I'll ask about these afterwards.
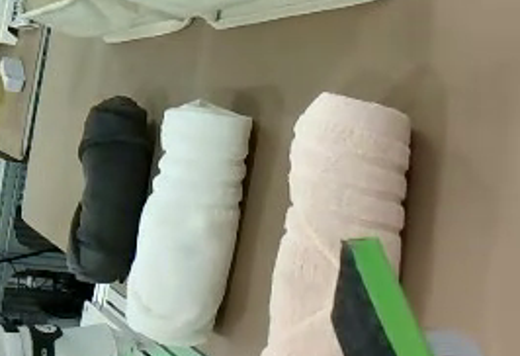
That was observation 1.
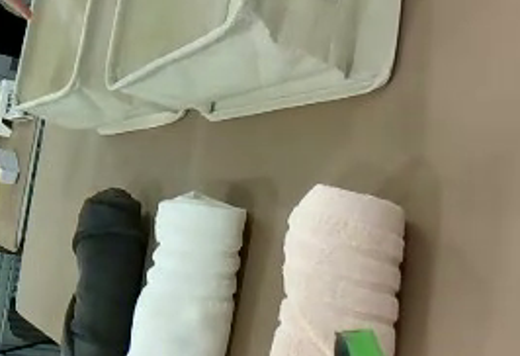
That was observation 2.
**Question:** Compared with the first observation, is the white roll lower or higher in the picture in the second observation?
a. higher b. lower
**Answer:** b.

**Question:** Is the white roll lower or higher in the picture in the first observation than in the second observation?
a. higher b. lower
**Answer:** a.

